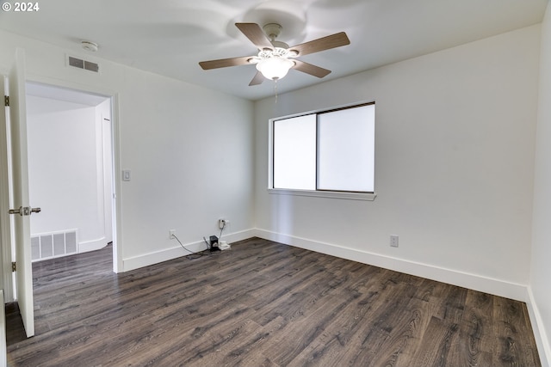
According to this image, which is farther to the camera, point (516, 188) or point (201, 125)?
point (201, 125)

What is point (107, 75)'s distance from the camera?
109 inches

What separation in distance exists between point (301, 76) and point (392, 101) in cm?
114

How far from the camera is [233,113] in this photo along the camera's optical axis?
13.4 feet

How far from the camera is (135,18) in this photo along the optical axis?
2012 millimetres

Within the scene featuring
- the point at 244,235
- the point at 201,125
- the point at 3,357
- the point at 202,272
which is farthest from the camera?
the point at 244,235

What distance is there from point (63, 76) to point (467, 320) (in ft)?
13.8

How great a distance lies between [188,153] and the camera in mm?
3527

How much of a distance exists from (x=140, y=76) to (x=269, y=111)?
1.91 metres

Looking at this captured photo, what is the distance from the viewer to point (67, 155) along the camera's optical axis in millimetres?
3713

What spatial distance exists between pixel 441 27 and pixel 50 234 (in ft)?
16.9

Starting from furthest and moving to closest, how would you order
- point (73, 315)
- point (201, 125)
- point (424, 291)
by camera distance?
point (201, 125)
point (424, 291)
point (73, 315)

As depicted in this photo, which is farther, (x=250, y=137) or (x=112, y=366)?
(x=250, y=137)

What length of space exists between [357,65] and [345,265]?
2.39 m

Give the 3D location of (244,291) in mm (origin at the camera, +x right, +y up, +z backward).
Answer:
(-300, -1065, -2479)

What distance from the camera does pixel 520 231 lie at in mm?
2230

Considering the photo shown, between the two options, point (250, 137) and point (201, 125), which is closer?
point (201, 125)

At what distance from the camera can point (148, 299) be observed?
2.32 meters

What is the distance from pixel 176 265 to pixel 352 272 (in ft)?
7.07

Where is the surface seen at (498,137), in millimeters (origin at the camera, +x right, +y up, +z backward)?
(2034, 415, -2299)

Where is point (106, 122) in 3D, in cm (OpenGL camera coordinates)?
(-280, 101, -417)

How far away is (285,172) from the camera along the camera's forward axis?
4.19 m

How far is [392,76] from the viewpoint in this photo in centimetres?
289
